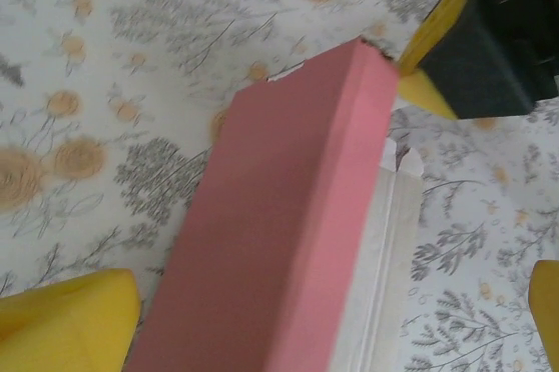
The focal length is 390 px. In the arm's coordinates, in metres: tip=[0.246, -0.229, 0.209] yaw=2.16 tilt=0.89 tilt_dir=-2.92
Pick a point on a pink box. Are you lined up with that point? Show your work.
Pink box: at (247, 305)
Where the gripper would land if lowered straight down: (253, 285)
Error right in the picture ≈ -0.001 m
Error up in the picture ≈ -0.008 m
Picture right, in the arm's axes = (cos(yaw), sin(yaw)) = (cos(2.16), sin(2.16)) = (-0.556, 0.831)
Picture up, in the arm's axes = (-sin(yaw), cos(yaw)) = (-0.831, -0.556)
Move = error right * picture right + error up * picture up = -0.001 * (-0.556, 0.831) + (-0.008) * (-0.831, -0.556) = (0.007, 0.004) m
Goal = tip + move = (0.246, -0.229) + (0.007, 0.004) = (0.253, -0.225) m
Distance to move = sqrt(0.007^2 + 0.004^2) = 0.008 m
Lined up (within 0.02 m)? 0.008 < 0.02, so yes
